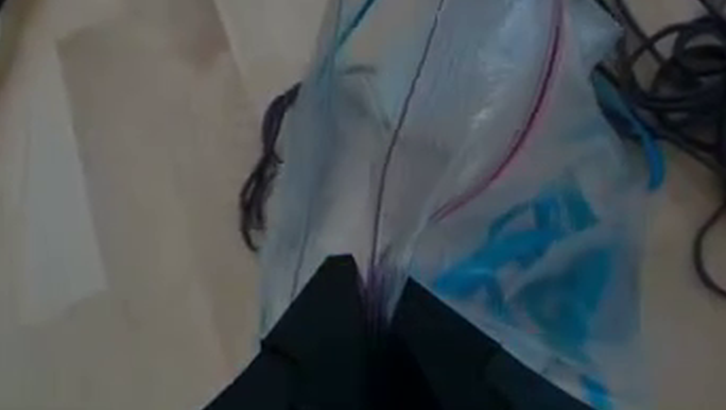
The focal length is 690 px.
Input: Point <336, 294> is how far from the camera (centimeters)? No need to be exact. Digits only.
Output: 9
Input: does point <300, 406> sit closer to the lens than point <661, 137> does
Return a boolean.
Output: true
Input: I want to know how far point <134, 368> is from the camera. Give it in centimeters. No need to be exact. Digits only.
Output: 27
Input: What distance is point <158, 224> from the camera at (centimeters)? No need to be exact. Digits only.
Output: 29
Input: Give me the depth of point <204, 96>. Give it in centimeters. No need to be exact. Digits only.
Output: 30
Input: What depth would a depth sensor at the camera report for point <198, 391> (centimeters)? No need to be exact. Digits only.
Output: 27
